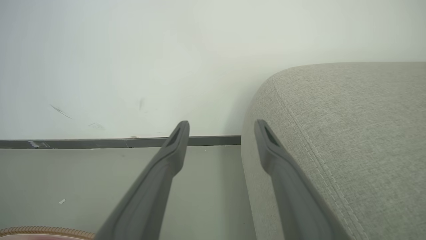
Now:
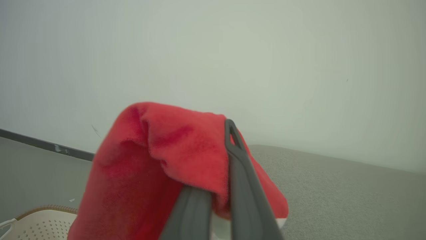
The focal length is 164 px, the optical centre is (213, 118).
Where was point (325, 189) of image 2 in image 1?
out of view
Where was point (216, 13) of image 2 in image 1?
out of view
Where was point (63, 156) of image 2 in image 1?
[43, 151]
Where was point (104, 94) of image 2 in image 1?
[37, 53]
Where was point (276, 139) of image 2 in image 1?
[317, 55]
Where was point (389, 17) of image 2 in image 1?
out of view
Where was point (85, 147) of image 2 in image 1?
[63, 134]
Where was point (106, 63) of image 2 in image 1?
out of view
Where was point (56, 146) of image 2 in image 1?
[31, 141]
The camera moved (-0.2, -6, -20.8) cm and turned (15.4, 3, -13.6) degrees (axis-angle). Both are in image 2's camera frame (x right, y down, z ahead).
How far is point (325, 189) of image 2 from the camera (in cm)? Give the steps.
In image 1: out of view, so can't triangulate
Depth by eye ≈ 35.0 cm
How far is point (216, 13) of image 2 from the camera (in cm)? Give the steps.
In image 1: out of view, so can't triangulate
Depth by eye ≈ 44.7 cm
